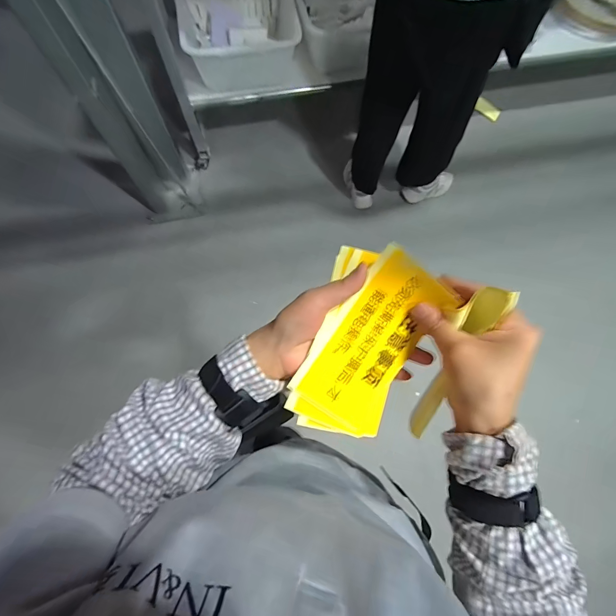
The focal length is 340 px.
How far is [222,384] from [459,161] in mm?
1630

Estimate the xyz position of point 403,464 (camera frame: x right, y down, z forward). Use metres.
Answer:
(0.162, 0.266, 0.571)

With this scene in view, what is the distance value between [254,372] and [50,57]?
1.036 meters

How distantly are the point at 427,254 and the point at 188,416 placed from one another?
151.7 centimetres

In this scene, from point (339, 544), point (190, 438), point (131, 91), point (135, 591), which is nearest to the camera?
point (135, 591)

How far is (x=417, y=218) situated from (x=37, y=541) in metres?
1.598

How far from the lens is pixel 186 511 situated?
221mm

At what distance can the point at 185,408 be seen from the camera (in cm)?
29.6

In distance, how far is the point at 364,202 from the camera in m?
1.502

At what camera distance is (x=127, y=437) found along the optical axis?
292mm

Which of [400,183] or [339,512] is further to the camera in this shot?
[400,183]

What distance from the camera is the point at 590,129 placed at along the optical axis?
1.998 meters

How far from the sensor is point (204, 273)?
1500mm

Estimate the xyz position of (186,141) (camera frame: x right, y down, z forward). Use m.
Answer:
(-0.551, -0.757, 1.527)

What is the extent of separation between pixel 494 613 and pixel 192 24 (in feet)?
5.557

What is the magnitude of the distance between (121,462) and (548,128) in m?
2.680

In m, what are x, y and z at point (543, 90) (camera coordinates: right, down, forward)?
(1.301, -1.204, 1.859)

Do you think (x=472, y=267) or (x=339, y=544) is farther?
(x=472, y=267)

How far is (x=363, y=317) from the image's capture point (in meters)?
0.299

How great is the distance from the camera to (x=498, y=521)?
10.21 inches

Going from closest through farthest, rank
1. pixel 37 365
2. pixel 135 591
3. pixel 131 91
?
pixel 135 591
pixel 131 91
pixel 37 365

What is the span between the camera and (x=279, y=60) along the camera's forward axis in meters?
1.211

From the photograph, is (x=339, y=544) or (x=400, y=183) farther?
(x=400, y=183)
